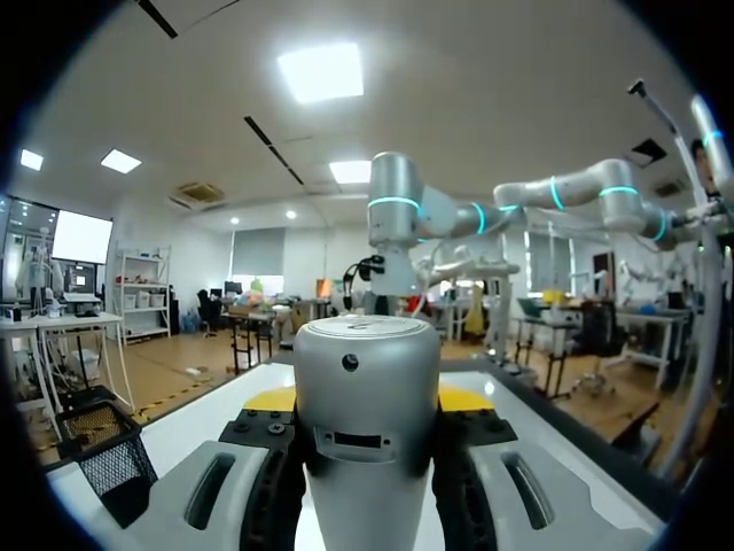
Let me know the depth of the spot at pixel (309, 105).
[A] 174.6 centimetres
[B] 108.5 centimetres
[A]
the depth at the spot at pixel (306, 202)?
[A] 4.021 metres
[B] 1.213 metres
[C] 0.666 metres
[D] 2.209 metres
[A]
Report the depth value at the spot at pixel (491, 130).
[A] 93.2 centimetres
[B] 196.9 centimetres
[B]
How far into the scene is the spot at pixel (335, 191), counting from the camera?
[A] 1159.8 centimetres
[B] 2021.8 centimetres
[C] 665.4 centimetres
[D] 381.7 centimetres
[D]
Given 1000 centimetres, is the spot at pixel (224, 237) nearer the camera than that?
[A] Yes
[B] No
[A]
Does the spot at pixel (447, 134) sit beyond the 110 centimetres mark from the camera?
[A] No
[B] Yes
[B]
